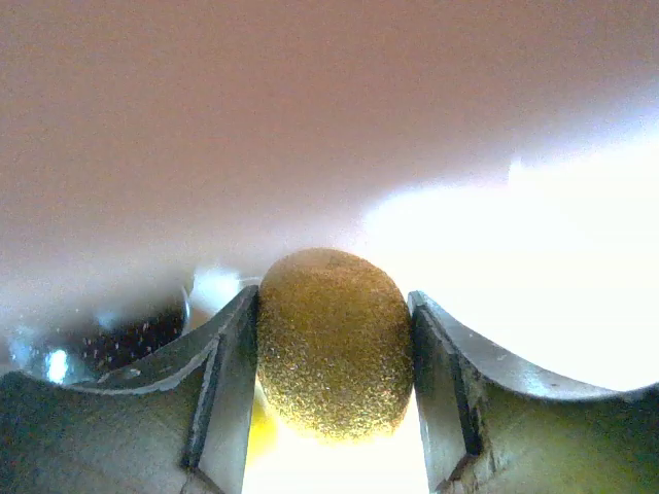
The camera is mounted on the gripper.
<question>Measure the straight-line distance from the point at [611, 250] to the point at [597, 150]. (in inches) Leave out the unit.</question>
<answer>1.9</answer>
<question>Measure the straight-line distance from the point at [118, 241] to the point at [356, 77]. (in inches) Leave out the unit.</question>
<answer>4.2</answer>
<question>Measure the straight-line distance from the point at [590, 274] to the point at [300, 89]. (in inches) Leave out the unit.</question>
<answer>5.9</answer>
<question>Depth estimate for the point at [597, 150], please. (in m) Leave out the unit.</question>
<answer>0.159</answer>
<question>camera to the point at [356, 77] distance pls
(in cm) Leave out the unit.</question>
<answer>13.9</answer>
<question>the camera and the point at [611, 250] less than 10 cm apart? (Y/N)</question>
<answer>N</answer>
